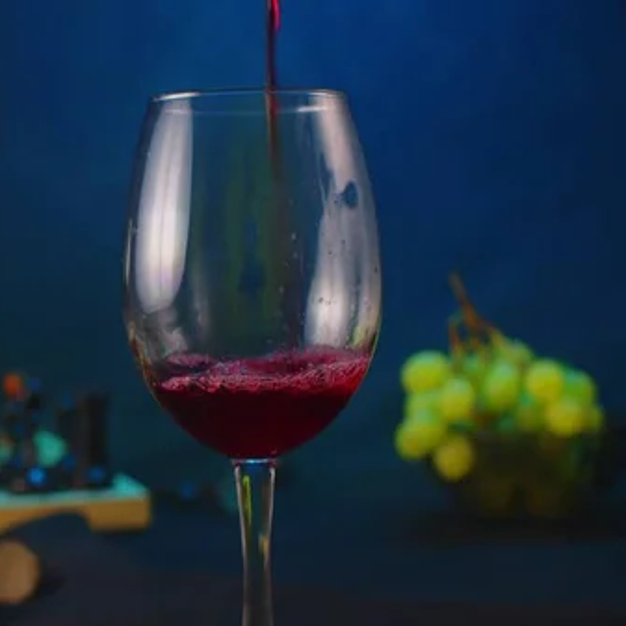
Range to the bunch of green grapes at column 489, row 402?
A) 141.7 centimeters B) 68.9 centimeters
A
